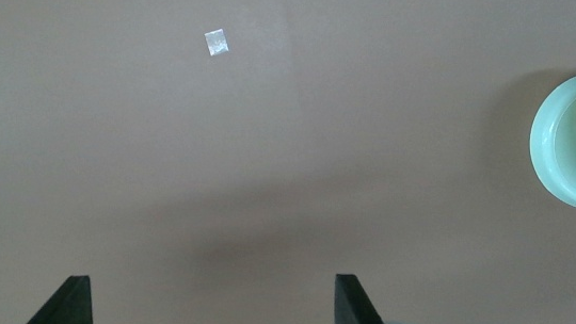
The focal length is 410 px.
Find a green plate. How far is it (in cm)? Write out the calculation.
Pixel: (557, 141)
Opposite edges: (553, 90), (553, 194)
Apparent size = 194 - 90 = 104 px
Actual size ~ 13.5 cm
Depth = focal length * actual size / apparent size = 410 * 13.5 / 104 = 53.2 cm
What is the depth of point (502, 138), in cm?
53.1
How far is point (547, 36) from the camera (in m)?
0.522
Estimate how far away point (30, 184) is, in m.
0.543
